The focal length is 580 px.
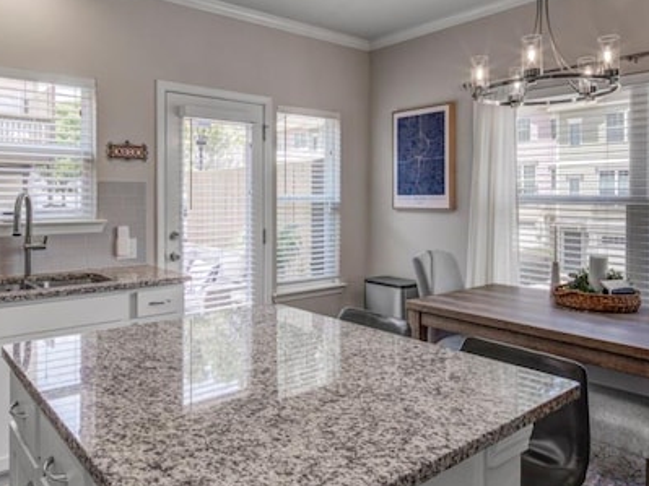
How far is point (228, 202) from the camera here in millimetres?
4106

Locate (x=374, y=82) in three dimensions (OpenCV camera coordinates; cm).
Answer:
(42, -135, 507)

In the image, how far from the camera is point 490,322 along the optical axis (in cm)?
287

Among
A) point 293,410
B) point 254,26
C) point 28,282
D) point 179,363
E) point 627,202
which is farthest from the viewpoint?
point 254,26

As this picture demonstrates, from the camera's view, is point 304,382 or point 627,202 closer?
point 304,382

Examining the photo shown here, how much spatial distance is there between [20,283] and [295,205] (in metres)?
2.12

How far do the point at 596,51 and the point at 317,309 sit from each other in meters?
2.61

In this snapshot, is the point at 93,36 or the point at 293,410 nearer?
the point at 293,410

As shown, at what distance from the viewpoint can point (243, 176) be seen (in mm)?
4199

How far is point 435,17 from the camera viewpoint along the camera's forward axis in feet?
14.6

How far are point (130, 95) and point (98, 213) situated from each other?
30.2 inches

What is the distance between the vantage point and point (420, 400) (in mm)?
1245

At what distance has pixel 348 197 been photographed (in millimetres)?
4963

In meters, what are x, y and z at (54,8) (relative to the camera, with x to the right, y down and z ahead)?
(-1.52, -1.31, 3.29)

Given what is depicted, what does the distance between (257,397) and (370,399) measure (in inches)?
9.6

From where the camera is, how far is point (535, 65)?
273cm

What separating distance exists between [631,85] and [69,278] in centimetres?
344

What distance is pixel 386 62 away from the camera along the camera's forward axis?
16.3ft

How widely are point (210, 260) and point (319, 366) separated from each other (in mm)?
2641

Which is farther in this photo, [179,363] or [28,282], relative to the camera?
[28,282]

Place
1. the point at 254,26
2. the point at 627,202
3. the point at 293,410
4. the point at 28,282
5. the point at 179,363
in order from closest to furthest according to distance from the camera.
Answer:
1. the point at 293,410
2. the point at 179,363
3. the point at 28,282
4. the point at 627,202
5. the point at 254,26

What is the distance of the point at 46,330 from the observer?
2.68 m

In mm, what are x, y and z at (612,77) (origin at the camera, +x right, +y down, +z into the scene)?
(1223, -701, 2626)
